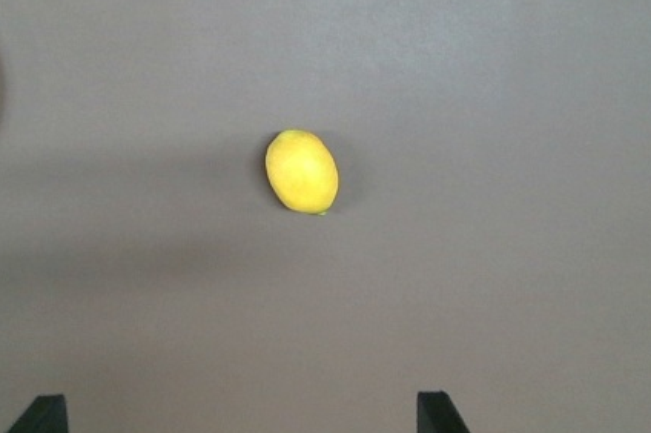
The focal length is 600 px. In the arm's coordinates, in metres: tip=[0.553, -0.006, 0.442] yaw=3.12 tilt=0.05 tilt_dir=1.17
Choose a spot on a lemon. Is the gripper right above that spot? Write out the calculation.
Lemon: at (301, 171)
Spot straight below the gripper: (274, 179)
Gap right in the image ≈ 0.025 m
Gap up in the image ≈ 0.009 m
Image right, in the arm's axes = (cos(yaw), sin(yaw)) = (cos(3.12), sin(3.12)) = (-1.000, 0.022)
Image up, in the arm's axes = (-sin(yaw), cos(yaw)) = (-0.022, -1.000)
Move = gap right × image right + gap up × image up = 0.025 × (-1.000, 0.022) + 0.009 × (-0.022, -1.000) = (-0.025, -0.008) m
Target = tip + move = (0.553, -0.006) + (-0.025, -0.008) = (0.528, -0.014) m
Distance to move = √((-0.025)² + (-0.008)²) = 0.026 m
Lined up (within 0.02 m)? 0.026 ≥ 0.02, so no
